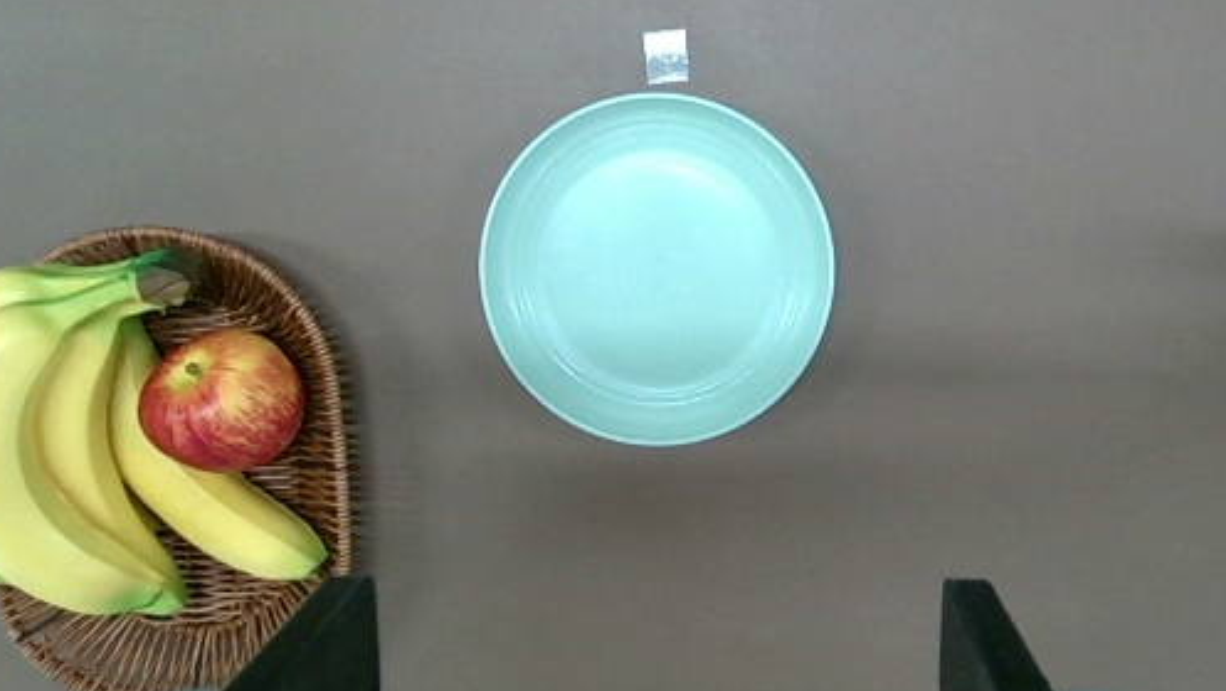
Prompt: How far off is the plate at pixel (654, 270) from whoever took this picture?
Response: Depth: 54.8 centimeters.

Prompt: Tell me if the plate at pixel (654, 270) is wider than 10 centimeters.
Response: Yes

